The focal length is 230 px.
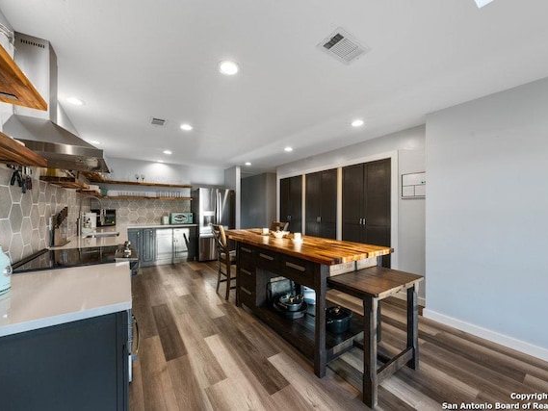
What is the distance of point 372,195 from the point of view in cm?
371

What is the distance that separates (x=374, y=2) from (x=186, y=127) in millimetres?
2601

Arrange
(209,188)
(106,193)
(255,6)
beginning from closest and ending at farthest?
(255,6) < (106,193) < (209,188)

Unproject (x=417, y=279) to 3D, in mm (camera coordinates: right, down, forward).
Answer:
(1075, 557, 1738)

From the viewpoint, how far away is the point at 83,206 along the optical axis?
157 inches

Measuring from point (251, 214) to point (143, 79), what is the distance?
579cm

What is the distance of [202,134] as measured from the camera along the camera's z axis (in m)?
3.44

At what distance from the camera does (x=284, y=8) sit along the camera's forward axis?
1.29 meters

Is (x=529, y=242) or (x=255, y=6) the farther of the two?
(x=529, y=242)

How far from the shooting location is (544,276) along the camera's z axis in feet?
6.62

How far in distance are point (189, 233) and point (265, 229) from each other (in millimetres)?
2820

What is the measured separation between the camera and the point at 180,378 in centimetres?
168

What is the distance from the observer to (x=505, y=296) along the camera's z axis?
2213 millimetres

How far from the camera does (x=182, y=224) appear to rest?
537 centimetres

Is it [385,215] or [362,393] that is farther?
[385,215]

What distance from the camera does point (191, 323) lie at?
246 centimetres

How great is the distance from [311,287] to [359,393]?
751 mm

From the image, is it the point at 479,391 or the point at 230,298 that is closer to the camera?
the point at 479,391

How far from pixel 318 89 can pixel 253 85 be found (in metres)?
0.61

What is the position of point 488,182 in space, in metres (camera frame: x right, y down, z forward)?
(2.13, -0.23, 2.32)

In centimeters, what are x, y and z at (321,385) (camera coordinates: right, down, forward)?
(34, 130, 165)

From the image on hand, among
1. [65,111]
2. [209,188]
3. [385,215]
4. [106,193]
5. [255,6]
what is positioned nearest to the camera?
[255,6]

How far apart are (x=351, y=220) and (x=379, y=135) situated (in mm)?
1469
